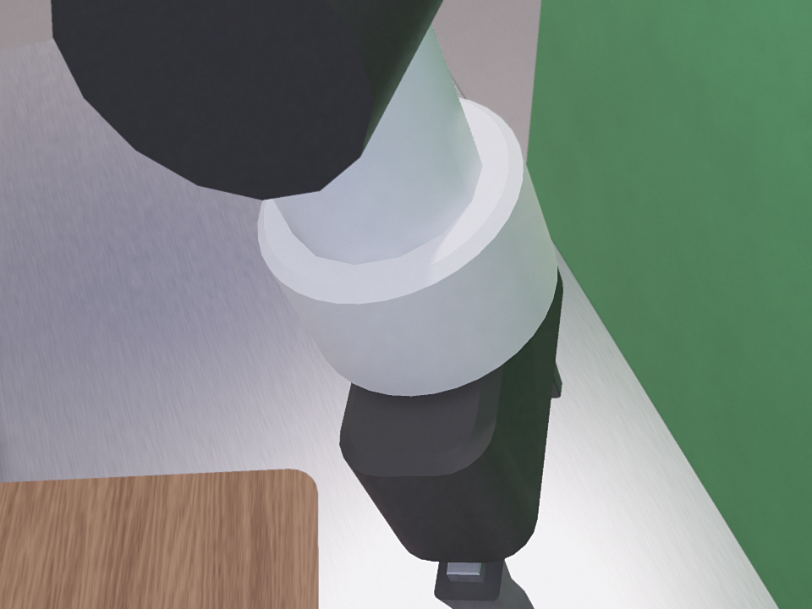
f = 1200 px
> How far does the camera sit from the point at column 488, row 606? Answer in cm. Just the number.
36
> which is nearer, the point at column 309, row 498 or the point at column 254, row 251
point at column 309, row 498
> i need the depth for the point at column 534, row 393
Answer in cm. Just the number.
36
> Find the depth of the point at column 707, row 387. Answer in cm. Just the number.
83
